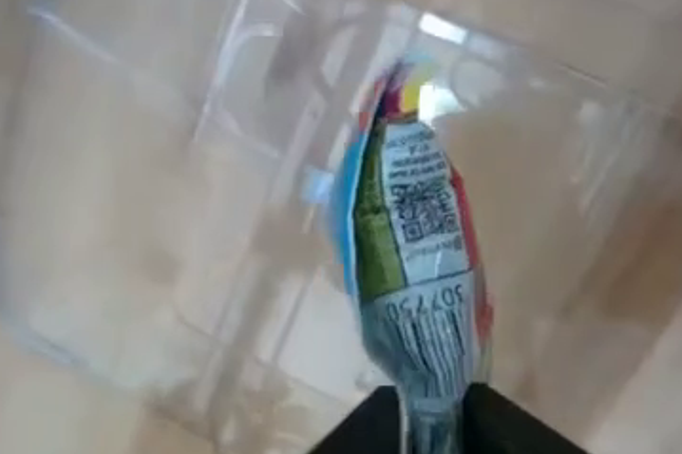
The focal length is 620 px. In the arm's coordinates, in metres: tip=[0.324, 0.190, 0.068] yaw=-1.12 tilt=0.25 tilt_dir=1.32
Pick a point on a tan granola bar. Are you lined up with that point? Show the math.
Tan granola bar: at (413, 227)
Where the gripper would land: (436, 415)
Error right in the image ≈ -0.004 m
Error up in the image ≈ 0.034 m
Image right, in the arm's axes = (cos(yaw), sin(yaw)) = (cos(-1.12), sin(-1.12)) = (0.436, -0.900)
Image up, in the arm's axes = (-sin(yaw), cos(yaw)) = (0.900, 0.436)
Move = error right × image right + error up × image up = -0.004 × (0.436, -0.900) + 0.034 × (0.900, 0.436) = (0.029, 0.018) m
New position = tip + move = (0.324, 0.190) + (0.029, 0.018) = (0.353, 0.208) m
Distance to move = √(0.029² + 0.018²) = 0.034 m
Lined up (within 0.02 m)? 0.034 ≥ 0.02, so no
